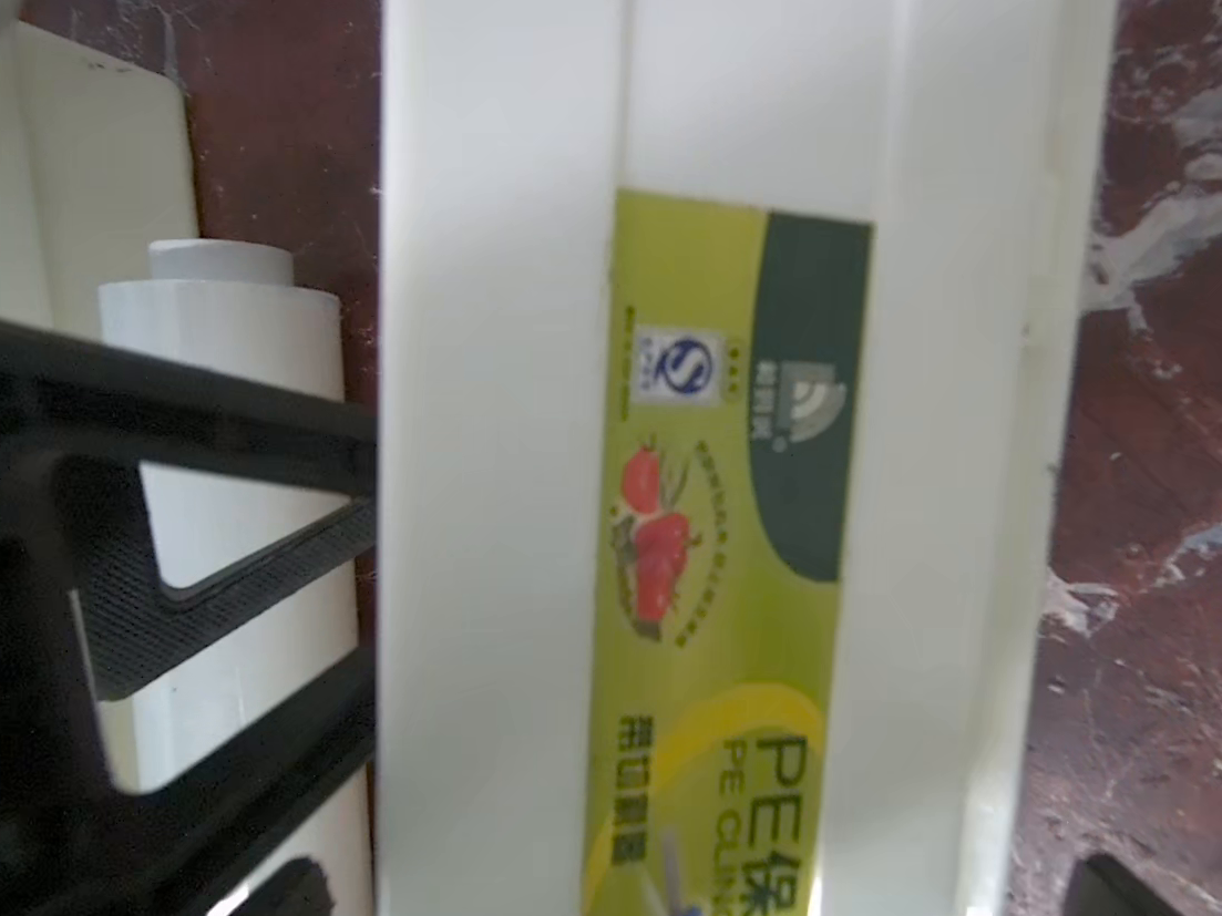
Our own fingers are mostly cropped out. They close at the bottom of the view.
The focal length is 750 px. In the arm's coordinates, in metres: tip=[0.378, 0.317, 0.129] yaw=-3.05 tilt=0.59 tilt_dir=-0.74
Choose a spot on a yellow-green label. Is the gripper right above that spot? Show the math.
Yellow-green label: pixel (736, 281)
Going straight down, the gripper lands at: (697, 895)
Error right in the picture ≈ 0.010 m
Error up in the picture ≈ 0.069 m
Picture right, in the arm's axes = (cos(yaw), sin(yaw)) = (cos(-3.05), sin(-3.05)) = (-0.996, -0.091)
Picture up, in the arm's axes = (-sin(yaw), cos(yaw)) = (0.091, -0.996)
Move = error right × picture right + error up × picture up = 0.010 × (-0.996, -0.091) + 0.069 × (0.091, -0.996) = (-0.004, -0.070) m
Target = tip + move = (0.378, 0.317) + (-0.004, -0.070) = (0.374, 0.247) m
Distance to move = √((-0.004)² + (-0.070)²) = 0.070 m
Lined up (within 0.02 m)? 0.070 ≥ 0.02, so no
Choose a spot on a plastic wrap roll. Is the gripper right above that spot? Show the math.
Plastic wrap roll: pixel (218, 315)
Going straight down, the gripper lands at: (697, 895)
Error right in the picture ≈ -0.179 m
Error up in the picture ≈ 0.086 m
Picture right, in the arm's axes = (cos(yaw), sin(yaw)) = (cos(-3.05), sin(-3.05)) = (-0.996, -0.091)
Picture up, in the arm's axes = (-sin(yaw), cos(yaw)) = (0.091, -0.996)
Move = error right × picture right + error up × picture up = -0.179 × (-0.996, -0.091) + 0.086 × (0.091, -0.996) = (0.186, -0.069) m
Target = tip + move = (0.378, 0.317) + (0.186, -0.069) = (0.564, 0.248) m
Distance to move = √(0.186² + (-0.069)²) = 0.198 m
Lined up (within 0.02 m)? 0.198 ≥ 0.02, so no
